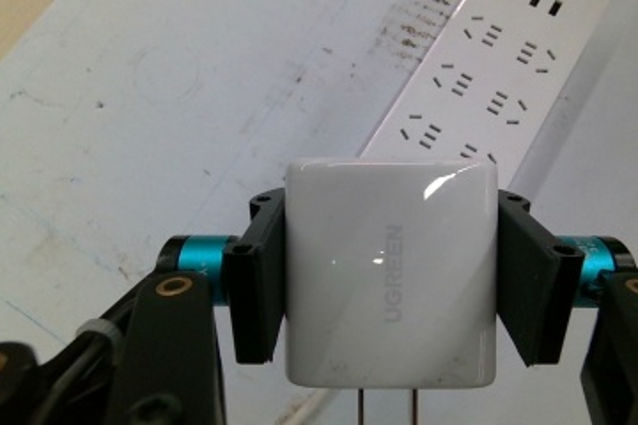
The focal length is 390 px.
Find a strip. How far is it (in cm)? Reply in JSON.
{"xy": [490, 80], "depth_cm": 24.6}
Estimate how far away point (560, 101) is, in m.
0.272
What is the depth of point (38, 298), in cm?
25.5
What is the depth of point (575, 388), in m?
0.231
